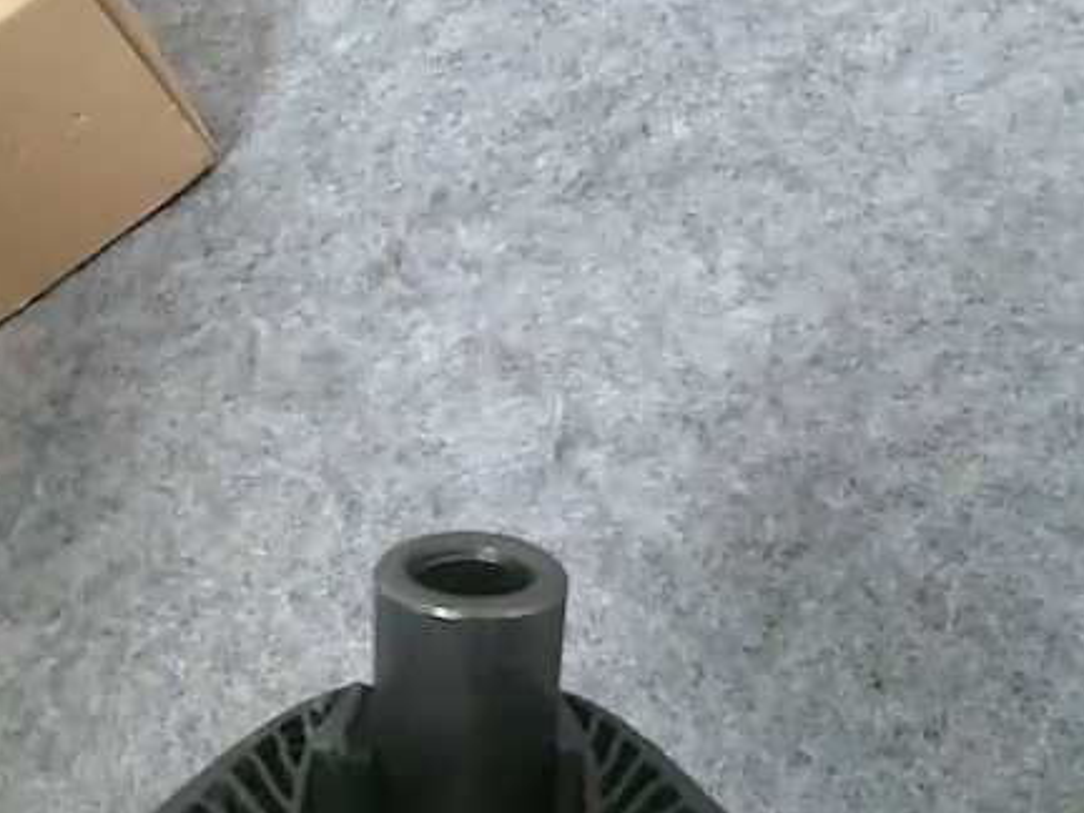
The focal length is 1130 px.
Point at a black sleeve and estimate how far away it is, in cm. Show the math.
Location: (467, 713)
Edge pixels: (369, 718), (554, 732)
Size in pixels = √((554 - 369)² + (732 - 718)²) = 186 px
Actual size ≈ 2.0 cm
Distance = focal length · actual size / size in pixels = 1130 · 2.0 / 186 = 12.2 cm
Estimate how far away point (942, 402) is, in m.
0.233
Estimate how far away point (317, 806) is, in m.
0.116
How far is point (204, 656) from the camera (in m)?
0.255
